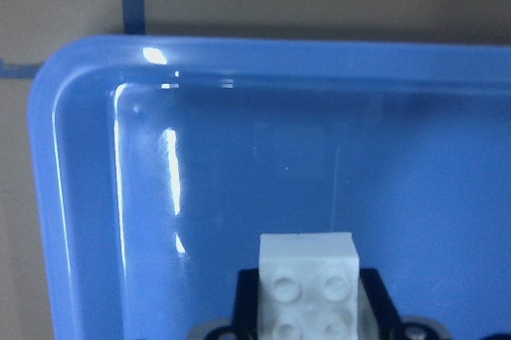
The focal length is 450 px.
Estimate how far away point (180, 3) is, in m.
0.204
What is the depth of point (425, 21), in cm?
20.2
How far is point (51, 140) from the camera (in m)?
0.190
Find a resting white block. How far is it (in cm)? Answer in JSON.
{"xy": [309, 271], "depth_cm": 14.3}
